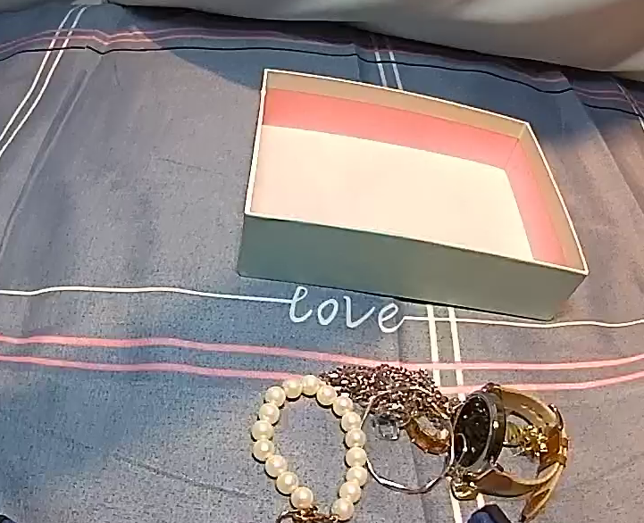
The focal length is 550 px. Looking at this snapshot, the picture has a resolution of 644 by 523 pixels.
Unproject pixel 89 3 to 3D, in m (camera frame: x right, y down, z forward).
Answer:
(-0.244, -0.303, 0.530)

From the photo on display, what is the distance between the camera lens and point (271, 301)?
0.960 feet

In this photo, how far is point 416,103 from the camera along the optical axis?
0.384m

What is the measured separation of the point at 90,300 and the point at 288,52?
1.016 ft

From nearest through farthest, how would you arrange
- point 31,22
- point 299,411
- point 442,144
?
point 299,411 → point 442,144 → point 31,22

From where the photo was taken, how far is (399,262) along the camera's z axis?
0.294 meters

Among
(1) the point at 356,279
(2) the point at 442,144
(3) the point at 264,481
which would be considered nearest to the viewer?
(3) the point at 264,481

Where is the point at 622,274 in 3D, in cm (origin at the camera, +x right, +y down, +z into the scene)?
(22.6, 0.1, 36.8)

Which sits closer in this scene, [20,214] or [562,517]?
[562,517]

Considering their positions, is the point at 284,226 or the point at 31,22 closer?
the point at 284,226

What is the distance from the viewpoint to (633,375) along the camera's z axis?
0.986 ft

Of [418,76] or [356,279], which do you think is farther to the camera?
[418,76]

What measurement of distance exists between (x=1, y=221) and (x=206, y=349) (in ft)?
0.552

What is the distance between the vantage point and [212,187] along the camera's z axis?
1.141 feet

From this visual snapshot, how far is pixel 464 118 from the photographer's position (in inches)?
15.41

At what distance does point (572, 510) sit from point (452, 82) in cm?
38.3

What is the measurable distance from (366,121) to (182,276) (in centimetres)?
18.8

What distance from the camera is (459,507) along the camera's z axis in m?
0.237

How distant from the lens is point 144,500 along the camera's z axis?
20.5 cm

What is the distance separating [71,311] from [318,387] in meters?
0.137

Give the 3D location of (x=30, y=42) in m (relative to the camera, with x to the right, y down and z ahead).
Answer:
(-0.275, -0.231, 0.459)

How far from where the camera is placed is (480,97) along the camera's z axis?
482mm

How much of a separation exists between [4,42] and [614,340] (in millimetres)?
591
